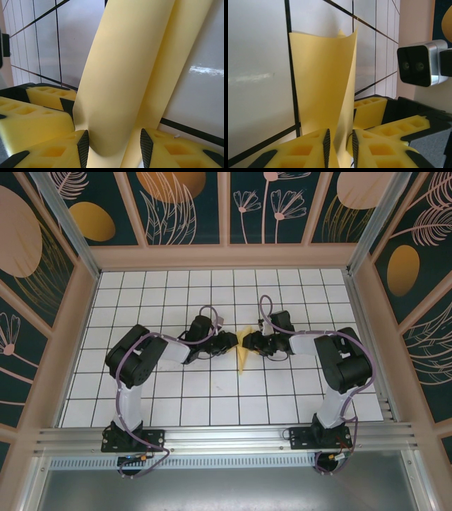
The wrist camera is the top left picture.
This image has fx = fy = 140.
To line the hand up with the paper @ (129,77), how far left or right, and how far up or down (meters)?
right by 0.007, up by 0.043
